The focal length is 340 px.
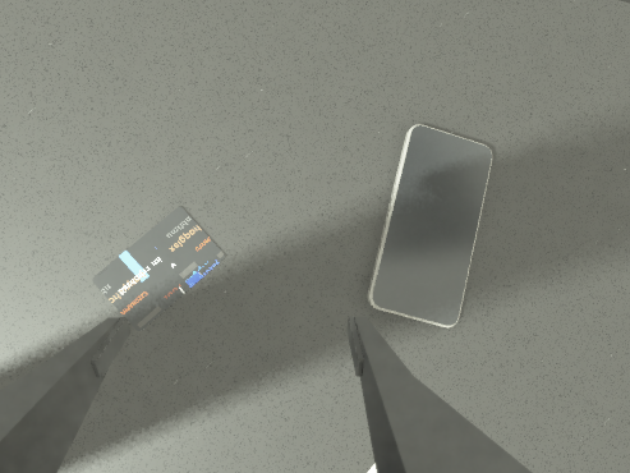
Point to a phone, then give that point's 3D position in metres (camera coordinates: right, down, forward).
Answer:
(431, 226), at (0.094, -0.007, 0.288)

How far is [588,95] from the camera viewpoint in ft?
1.115

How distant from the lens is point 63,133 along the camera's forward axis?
257mm

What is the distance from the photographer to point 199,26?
0.940 feet

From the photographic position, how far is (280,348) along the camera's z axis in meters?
0.264

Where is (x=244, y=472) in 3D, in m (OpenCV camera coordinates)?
(-0.053, 0.177, 0.247)

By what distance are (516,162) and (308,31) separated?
0.706 ft

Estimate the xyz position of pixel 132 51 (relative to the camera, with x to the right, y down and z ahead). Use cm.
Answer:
(-14.8, -14.8, 27.4)

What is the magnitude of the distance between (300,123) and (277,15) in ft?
0.314

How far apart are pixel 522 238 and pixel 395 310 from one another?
133 mm

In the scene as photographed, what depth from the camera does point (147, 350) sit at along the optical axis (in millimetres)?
247

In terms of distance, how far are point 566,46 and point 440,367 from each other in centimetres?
31.8

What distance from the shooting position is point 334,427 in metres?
0.263

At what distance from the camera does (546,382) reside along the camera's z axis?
29.6cm

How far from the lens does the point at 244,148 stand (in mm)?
279

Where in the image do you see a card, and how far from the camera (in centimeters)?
(159, 269), 25.5 centimeters
